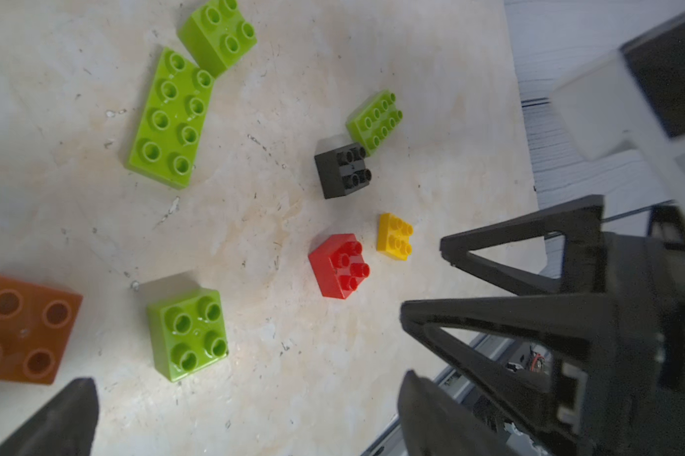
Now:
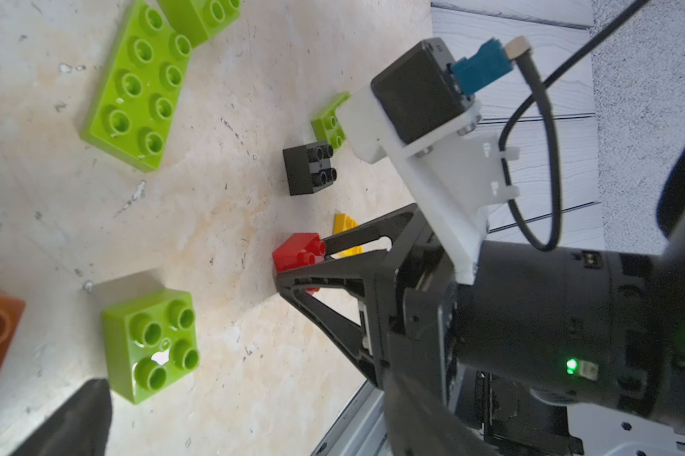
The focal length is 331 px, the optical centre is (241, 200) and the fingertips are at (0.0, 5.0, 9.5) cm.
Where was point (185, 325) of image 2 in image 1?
[212, 318]
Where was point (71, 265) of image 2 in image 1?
[121, 268]
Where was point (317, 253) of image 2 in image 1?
[351, 253]
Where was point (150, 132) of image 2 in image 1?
[178, 156]
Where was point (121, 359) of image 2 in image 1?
[161, 344]
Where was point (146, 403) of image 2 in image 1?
[186, 384]
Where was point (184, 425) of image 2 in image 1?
[223, 408]
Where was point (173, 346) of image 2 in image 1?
[203, 336]
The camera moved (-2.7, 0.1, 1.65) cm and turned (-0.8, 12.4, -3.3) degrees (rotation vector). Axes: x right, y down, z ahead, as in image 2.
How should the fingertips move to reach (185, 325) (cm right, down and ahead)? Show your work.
In image 1: (212, 318)
Lens distortion: small
With the camera's turn undone = (212, 318) rotated by (0.8, -12.4, 3.3) degrees = (131, 314)
Parallax in x = 131 − 185 = -54 px
Pixels from centre = 131 − 241 = -110 px
Depth = (focal length × move right − pixels from centre × move ahead) / parallax = (331 × (-2.7) − (-110) × 1.65) / (-54) = (-893.7 − (-181.5)) / (-54) = -712.2 / (-54) = 13.2 cm
Right of the camera ≈ -2.2 cm
Down from the camera ≈ 4.7 cm
From the fingertips = (right, down, depth) − fingertips = (-2.2, 4.7, 13.2) − (0.0, 5.0, 9.5) = (-2.2, -0.3, 3.7) cm
If I closed now, would that point be between the fingertips? no
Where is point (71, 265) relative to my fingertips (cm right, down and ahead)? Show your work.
In image 1: (121, 268)
Lens distortion: small
With the camera's turn undone = (121, 268) rotated by (0.8, -12.4, 3.3) degrees = (28, 261)
Parallax in x = 28 − 71 = -43 px
Pixels from centre = 28 − 241 = -213 px
Depth = (focal length × move right − pixels from centre × move ahead) / parallax = (331 × (-2.7) − (-213) × 1.65) / (-43) = (-893.7 − (-351.45)) / (-43) = -542.25 / (-43) = 12.6 cm
Right of the camera ≈ -6.5 cm
Down from the camera ≈ 2.3 cm
From the fingertips = (right, down, depth) − fingertips = (-6.5, 2.3, 12.6) − (0.0, 5.0, 9.5) = (-6.5, -2.7, 3.1) cm
If I closed now, would that point be between the fingertips? no
